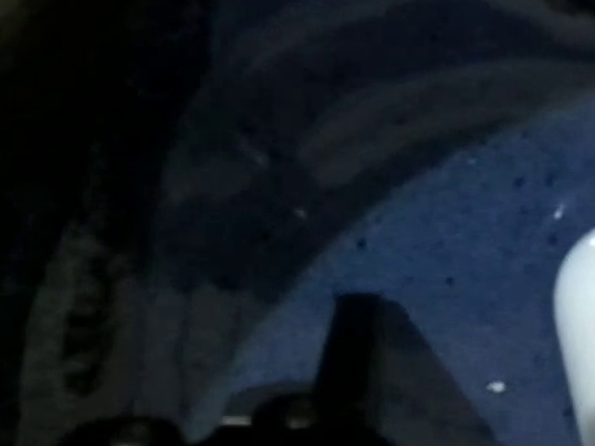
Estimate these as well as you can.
depth of the point at column 314, row 113
A) 23.9 centimetres B) 14.1 centimetres C) 40.4 centimetres
B
What is the Euclidean distance between the point at column 481, row 158 and the point at column 490, row 237 (centimeters)?
1.4 centimetres.
Say the depth of the point at column 591, row 130.
A) 20.9 centimetres B) 9.8 centimetres C) 14.3 centimetres D) 30.6 centimetres
C
Estimate the distance between the camera and the point at column 394, row 342.
A) 16.1 centimetres B) 7.0 centimetres C) 10.6 centimetres D) 4.6 centimetres
A
Compute the depth of the point at column 481, row 158 in camera coordinates.
A) 55.8 centimetres B) 35.8 centimetres C) 23.0 centimetres D) 14.8 centimetres
D
30 centimetres — is the point at column 576, row 96 closer than that to the camera?
A) Yes B) No
A
